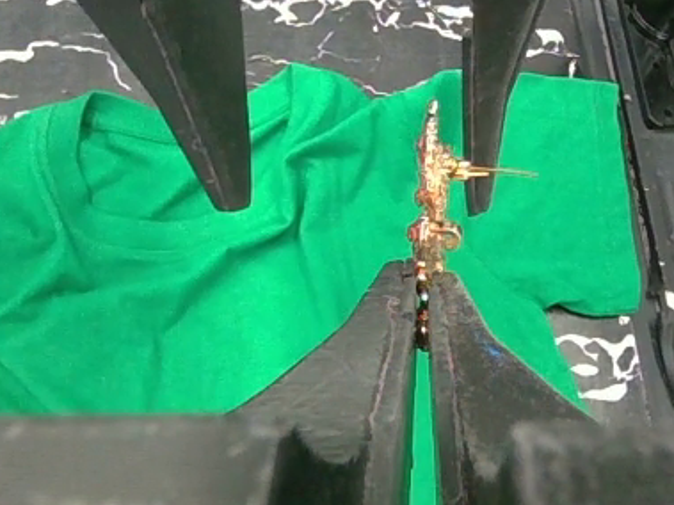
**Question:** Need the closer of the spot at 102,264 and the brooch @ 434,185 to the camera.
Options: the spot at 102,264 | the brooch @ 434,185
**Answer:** the brooch @ 434,185

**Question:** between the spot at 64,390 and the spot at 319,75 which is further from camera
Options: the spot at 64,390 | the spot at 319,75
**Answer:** the spot at 319,75

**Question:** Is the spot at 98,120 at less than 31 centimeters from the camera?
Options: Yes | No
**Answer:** No

